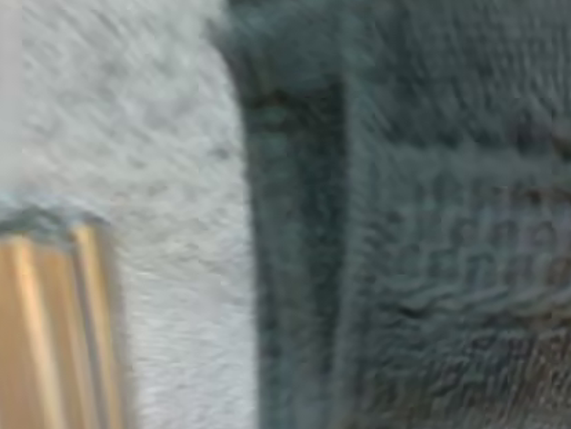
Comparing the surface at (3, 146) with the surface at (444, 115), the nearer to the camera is the surface at (444, 115).
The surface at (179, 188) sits 17.0cm from the camera.
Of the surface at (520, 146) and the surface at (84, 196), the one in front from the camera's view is the surface at (520, 146).
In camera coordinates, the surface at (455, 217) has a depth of 13.2cm.
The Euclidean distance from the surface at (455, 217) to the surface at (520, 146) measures 1.5cm.
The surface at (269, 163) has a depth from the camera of 14.5cm.
